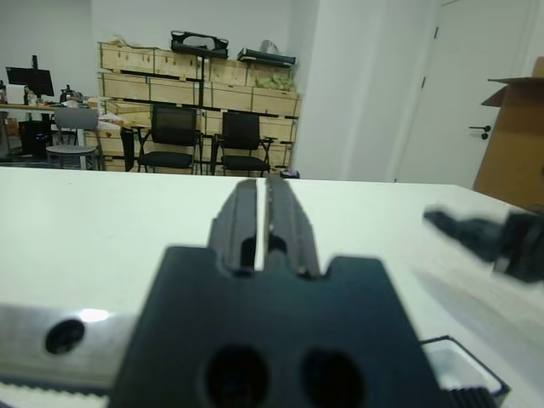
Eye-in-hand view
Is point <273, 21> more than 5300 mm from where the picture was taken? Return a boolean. False
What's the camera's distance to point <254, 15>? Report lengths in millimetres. 2807 mm
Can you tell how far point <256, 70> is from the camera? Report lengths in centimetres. 268.3 cm
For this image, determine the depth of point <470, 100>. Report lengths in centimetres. 197.5 cm
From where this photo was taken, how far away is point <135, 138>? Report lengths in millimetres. 2416 mm
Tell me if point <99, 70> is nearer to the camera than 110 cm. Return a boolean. False
